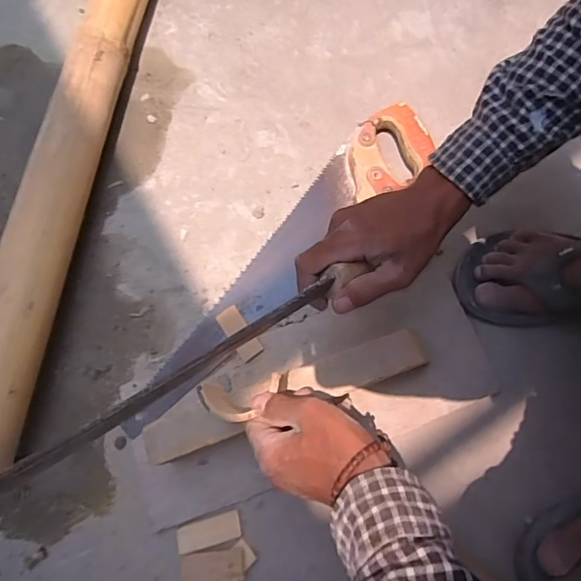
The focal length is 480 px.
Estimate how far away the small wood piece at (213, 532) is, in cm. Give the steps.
Endpoints: (177, 543), (241, 524)
Physical size ~ 6.7 cm
Size in the image = sqrt((241 - 177)**2 + (543 - 524)**2) = 67 px
Distance = focal length * physical size / size in the image = 480 * 6.7 / 67 = 48.0 cm
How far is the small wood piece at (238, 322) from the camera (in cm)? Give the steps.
Endpoints: (224, 309), (253, 358)
Physical size ~ 6.4 cm
Size in the image = sqrt((253 - 224)**2 + (358 - 309)**2) = 57 px
Distance = focal length * physical size / size in the image = 480 * 6.4 / 57 = 53.9 cm
